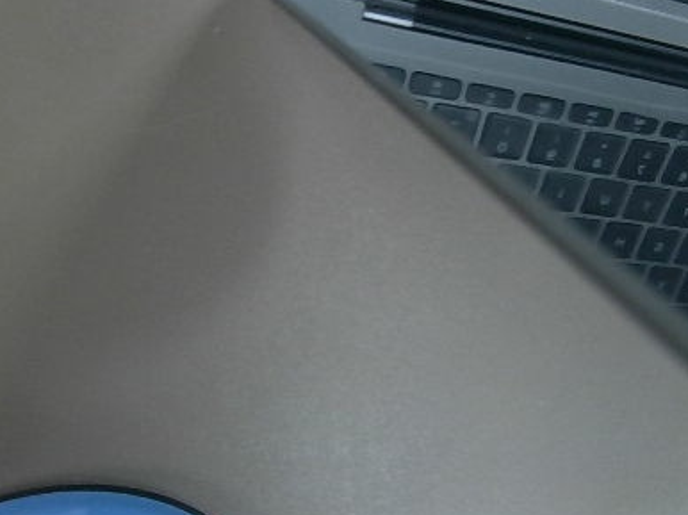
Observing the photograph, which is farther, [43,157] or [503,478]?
[503,478]

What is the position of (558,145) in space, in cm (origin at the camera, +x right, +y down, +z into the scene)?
(6.9, -3.6, 26.3)

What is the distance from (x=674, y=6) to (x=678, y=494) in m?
0.194

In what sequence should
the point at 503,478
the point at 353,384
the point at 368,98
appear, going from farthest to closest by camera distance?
the point at 503,478
the point at 353,384
the point at 368,98

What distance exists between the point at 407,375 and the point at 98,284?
0.336ft

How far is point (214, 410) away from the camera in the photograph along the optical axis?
256 mm

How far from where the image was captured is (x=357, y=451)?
27.6 centimetres

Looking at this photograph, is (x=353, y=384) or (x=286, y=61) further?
(x=353, y=384)

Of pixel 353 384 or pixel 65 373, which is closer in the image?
pixel 65 373

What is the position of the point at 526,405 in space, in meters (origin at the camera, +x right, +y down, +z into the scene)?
(0.065, 0.053, 0.294)

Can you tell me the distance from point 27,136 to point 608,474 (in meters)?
0.238

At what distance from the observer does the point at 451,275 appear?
26.8 cm

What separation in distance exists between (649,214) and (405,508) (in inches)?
5.24

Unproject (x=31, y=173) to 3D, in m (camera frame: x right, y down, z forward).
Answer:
(-0.081, -0.022, 0.218)

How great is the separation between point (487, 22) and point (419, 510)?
6.58 inches

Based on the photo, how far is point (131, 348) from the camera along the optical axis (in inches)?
9.50

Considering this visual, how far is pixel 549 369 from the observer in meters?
0.292

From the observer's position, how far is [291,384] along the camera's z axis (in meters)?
0.261

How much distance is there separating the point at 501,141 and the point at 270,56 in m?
0.078

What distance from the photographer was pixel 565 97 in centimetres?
25.8

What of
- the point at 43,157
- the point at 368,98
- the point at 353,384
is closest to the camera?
the point at 43,157

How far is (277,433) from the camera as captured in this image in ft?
0.869

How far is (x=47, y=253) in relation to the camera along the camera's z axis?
226 mm
